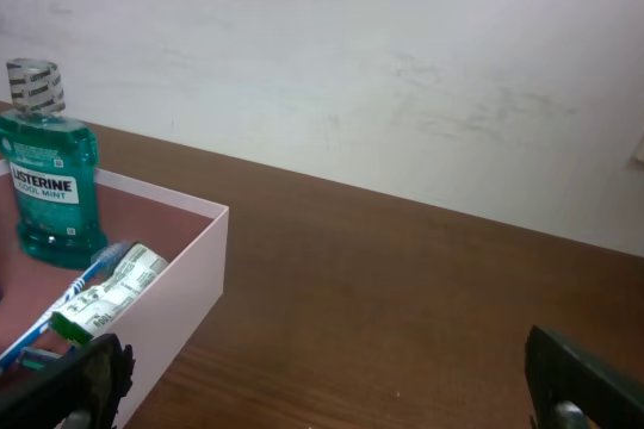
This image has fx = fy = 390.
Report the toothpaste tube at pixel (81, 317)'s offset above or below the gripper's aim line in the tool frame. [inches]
down 3.9 in
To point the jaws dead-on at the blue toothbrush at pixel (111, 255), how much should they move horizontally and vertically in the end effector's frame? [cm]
left 17.4 cm, then down 10.2 cm
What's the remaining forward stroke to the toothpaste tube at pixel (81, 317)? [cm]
13.3 cm
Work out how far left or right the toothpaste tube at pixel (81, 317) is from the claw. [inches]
left 6.1 in
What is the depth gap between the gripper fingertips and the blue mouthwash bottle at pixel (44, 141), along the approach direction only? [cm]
21.2 cm
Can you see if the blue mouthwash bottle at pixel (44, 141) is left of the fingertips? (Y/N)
Y
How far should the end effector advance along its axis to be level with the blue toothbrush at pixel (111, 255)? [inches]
8.5 in
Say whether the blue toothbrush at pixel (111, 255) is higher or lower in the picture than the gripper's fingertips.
higher
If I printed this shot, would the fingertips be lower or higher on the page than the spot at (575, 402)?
higher
